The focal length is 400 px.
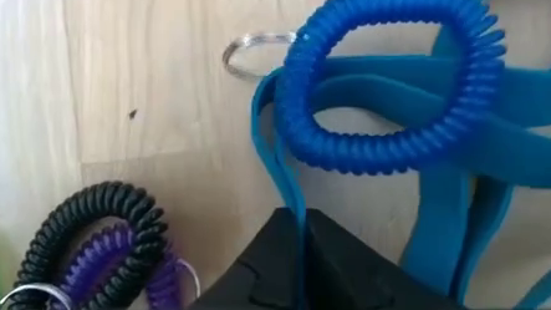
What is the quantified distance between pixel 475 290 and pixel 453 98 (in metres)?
0.056

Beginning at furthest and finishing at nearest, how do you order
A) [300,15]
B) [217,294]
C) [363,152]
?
[300,15], [363,152], [217,294]

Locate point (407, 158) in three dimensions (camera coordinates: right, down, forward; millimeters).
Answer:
(31, 1, 95)

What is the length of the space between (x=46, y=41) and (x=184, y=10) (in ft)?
0.142

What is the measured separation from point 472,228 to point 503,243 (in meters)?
0.013

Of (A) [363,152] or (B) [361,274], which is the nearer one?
(B) [361,274]

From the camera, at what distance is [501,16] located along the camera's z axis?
11.8 cm

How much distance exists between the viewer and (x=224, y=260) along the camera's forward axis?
0.390 ft

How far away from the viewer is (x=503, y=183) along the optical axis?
10.9 centimetres

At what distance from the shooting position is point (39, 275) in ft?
0.359

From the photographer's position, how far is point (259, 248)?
8.0 centimetres

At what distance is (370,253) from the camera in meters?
0.079

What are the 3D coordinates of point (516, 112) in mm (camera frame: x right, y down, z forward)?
(64, -11, 108)

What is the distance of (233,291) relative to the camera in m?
0.063

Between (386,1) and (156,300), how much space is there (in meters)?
0.097

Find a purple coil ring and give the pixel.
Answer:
(106, 253)

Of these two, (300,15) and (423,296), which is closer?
(423,296)

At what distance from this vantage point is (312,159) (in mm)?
97

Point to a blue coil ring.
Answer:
(391, 75)
